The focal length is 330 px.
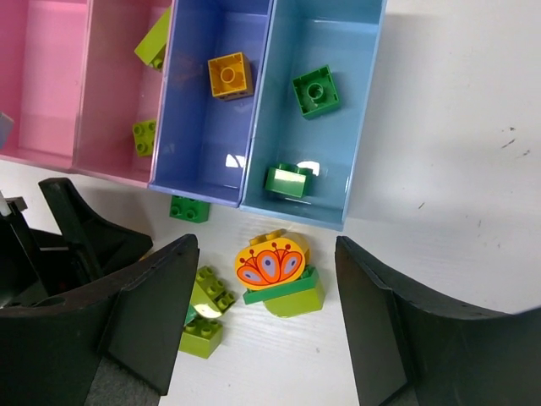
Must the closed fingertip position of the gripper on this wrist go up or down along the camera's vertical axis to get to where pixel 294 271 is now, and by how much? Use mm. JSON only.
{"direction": "down", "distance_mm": 39}

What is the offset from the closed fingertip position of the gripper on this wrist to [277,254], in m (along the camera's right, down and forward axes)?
(0.006, 0.026, 0.128)

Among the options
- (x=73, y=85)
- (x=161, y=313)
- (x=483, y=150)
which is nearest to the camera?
(x=161, y=313)

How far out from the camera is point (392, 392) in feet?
0.25

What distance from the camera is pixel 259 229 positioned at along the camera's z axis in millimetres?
312

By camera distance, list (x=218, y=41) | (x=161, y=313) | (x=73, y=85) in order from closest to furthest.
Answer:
(x=161, y=313) < (x=218, y=41) < (x=73, y=85)

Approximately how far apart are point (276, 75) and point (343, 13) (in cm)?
7.8

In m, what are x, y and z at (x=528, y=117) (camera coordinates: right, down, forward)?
(0.195, -0.065, 0.255)

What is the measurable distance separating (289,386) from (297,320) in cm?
6.7

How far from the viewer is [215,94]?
0.939ft

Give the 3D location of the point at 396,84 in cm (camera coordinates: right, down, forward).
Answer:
(9.9, -9.7, 27.5)

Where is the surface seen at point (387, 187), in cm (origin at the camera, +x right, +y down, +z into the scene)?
(9.3, -1.1, 28.3)

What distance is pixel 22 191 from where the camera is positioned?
0.38m

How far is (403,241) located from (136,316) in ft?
0.80

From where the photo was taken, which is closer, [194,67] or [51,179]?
[51,179]

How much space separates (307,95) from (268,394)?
284 mm

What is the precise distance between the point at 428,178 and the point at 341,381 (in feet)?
0.65

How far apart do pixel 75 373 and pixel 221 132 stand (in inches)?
10.44

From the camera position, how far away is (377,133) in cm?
28.2

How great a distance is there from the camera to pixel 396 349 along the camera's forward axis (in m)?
0.07

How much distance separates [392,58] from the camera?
27.5 cm

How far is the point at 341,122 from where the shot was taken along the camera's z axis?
28.5 centimetres

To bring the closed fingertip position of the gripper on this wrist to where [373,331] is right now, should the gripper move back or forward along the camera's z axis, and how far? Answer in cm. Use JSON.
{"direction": "back", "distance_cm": 6.0}

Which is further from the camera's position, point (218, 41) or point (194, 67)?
point (218, 41)

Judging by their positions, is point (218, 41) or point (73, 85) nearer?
point (218, 41)

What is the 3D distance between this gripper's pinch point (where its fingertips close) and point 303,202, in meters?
0.15

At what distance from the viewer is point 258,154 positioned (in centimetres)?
24.7
